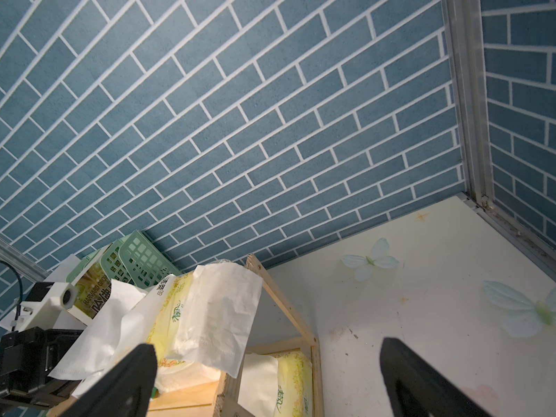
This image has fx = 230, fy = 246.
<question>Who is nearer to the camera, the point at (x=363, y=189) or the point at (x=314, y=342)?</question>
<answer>The point at (x=314, y=342)</answer>
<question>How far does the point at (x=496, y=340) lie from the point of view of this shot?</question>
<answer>Approximately 33.0 cm</answer>
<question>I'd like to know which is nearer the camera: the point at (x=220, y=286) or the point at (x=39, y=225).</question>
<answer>The point at (x=220, y=286)</answer>
